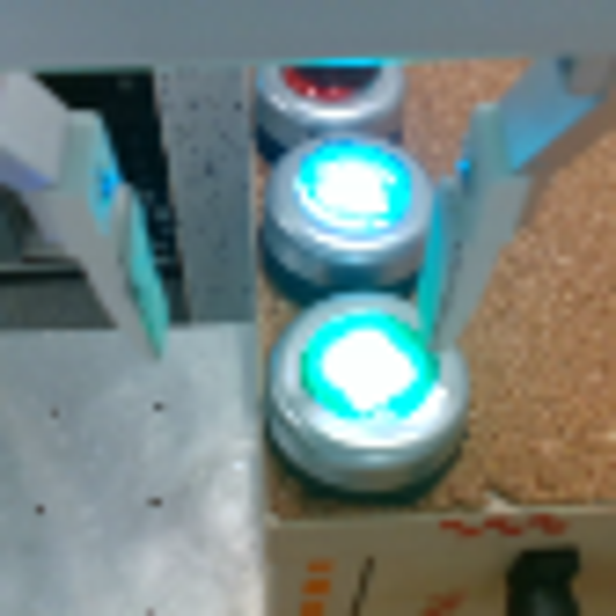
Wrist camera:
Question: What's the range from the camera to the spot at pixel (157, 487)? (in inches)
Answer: About 28.6 inches.

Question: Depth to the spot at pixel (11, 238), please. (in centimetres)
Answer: 180.1 centimetres from the camera.

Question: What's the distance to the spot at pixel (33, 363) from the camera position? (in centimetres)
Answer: The spot at pixel (33, 363) sits about 79.9 centimetres away.

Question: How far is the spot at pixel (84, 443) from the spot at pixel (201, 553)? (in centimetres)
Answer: I'd say 16.2 centimetres.

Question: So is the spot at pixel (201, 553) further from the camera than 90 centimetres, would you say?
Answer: nope

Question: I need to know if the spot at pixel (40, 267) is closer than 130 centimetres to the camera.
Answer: nope

